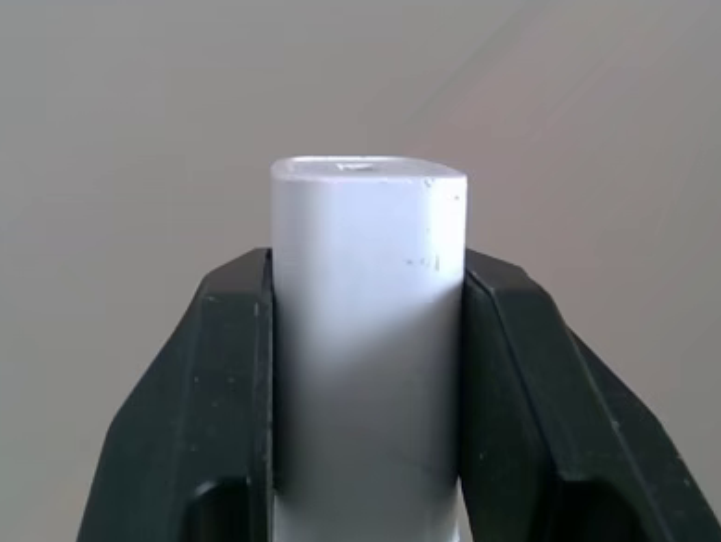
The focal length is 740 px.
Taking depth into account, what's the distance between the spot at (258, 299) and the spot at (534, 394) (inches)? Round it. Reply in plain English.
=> Straight-line distance, the spot at (258, 299) to the spot at (534, 394): 1 inch.
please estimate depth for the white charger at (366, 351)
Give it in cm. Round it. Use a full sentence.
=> Along the camera's viewing axis, the white charger at (366, 351) is 8 centimetres out.
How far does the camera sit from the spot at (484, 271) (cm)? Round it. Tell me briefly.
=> The spot at (484, 271) sits 9 centimetres from the camera.
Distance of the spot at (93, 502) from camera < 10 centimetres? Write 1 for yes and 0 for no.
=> 1
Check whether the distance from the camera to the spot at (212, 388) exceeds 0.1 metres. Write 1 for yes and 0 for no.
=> 0
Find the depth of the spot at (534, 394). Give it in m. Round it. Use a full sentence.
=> The distance from the camera to the spot at (534, 394) is 0.07 metres.
